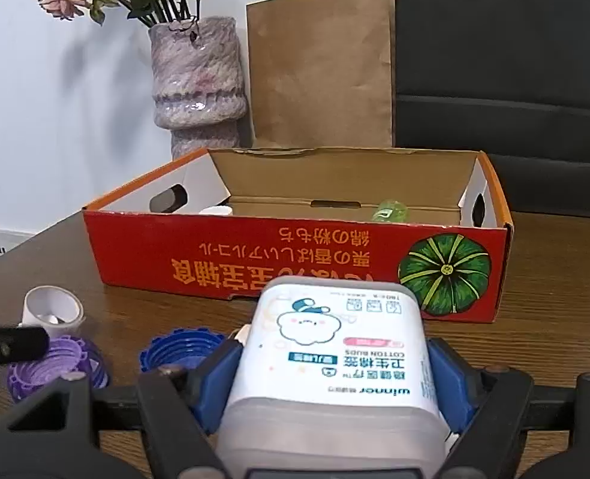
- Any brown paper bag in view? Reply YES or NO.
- YES
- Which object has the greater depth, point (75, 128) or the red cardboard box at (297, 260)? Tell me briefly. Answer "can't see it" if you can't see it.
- That's point (75, 128).
